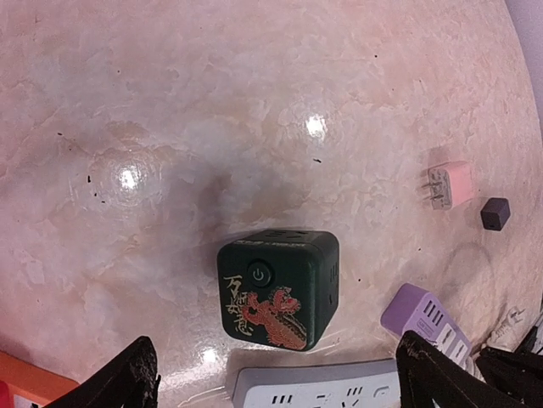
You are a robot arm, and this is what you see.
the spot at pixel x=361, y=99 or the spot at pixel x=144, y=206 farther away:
The spot at pixel x=361, y=99
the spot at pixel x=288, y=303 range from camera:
14 cm
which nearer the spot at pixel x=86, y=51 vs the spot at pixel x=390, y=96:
The spot at pixel x=86, y=51
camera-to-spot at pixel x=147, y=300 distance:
18 cm
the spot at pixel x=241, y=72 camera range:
20 cm
